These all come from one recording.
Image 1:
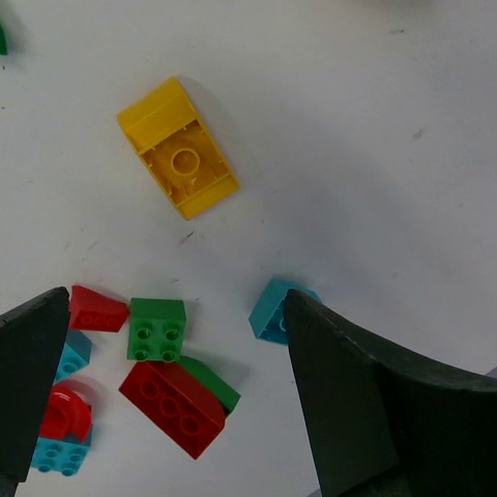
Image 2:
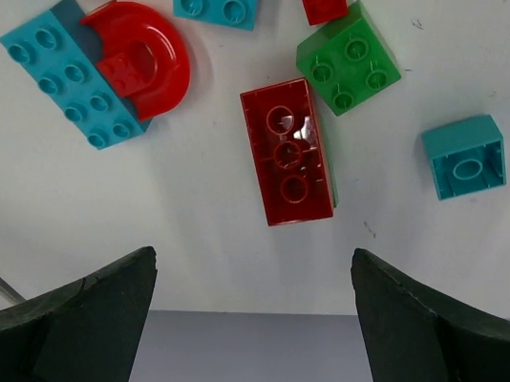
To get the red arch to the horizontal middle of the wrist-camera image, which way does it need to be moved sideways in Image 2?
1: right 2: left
1
